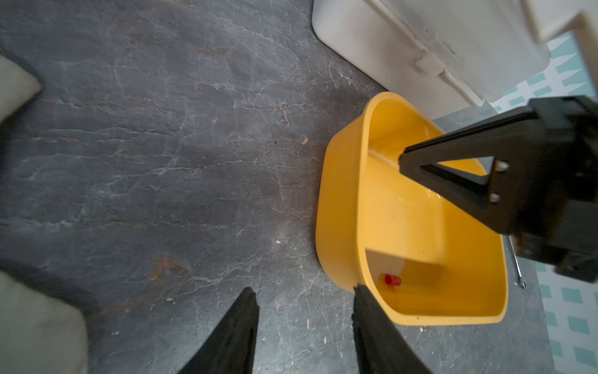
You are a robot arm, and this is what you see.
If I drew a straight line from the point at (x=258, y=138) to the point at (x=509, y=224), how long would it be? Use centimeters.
Roughly 18.2 centimeters.
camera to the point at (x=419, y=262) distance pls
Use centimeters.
It's roughly 25.4 centimeters from the lens.
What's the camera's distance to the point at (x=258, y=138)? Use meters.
Looks like 0.173 meters.
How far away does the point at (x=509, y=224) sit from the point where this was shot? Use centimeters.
I'd say 13.2 centimeters.
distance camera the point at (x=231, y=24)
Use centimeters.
The camera is 17.9 centimeters from the point at (x=231, y=24).
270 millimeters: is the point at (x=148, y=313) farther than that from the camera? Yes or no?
no
